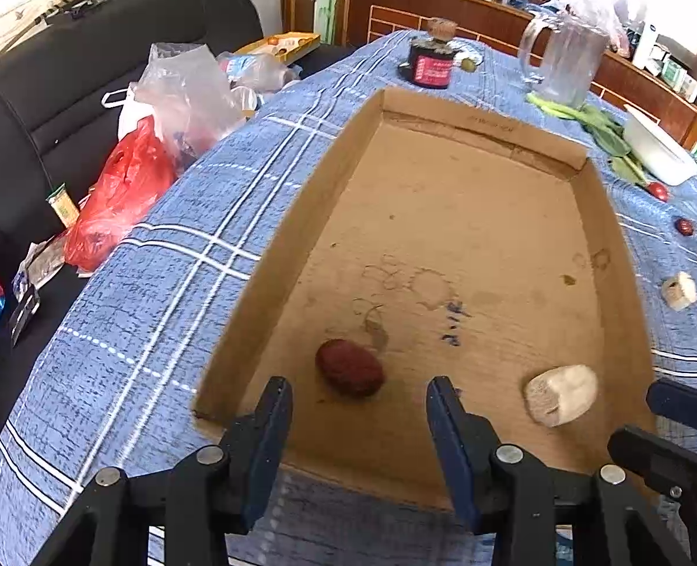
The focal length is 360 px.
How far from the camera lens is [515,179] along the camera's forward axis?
276 millimetres

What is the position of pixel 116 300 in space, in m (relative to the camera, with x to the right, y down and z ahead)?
(-0.127, 0.009, 0.167)

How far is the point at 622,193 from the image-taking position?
0.294 m

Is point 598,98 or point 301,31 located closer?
point 598,98

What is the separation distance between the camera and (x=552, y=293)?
20.2cm

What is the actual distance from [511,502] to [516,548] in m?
0.013

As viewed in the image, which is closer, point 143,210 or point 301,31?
point 143,210

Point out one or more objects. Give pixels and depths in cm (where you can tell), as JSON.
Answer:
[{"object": "glass pitcher", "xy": [566, 56]}, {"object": "black sofa", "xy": [70, 90]}, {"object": "dark red date", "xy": [349, 368], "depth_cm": 15.1}, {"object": "shallow cardboard tray", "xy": [273, 272], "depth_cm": 16.9}, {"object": "white bowl", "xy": [658, 148]}, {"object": "dark jar", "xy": [431, 61], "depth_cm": 35.7}]

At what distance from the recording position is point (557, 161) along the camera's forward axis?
0.279m

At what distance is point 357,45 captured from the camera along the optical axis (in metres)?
1.086

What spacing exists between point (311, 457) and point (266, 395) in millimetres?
56

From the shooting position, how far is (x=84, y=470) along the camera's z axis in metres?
0.109

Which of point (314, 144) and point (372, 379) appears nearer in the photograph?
point (372, 379)

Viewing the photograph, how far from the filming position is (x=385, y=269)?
0.204 m

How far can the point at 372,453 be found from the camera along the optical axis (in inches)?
5.62

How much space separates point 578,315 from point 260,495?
0.687 feet

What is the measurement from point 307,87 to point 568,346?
1.099 feet

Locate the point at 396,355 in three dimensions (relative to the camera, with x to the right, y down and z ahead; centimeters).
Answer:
(2.3, 3.5, 17.2)
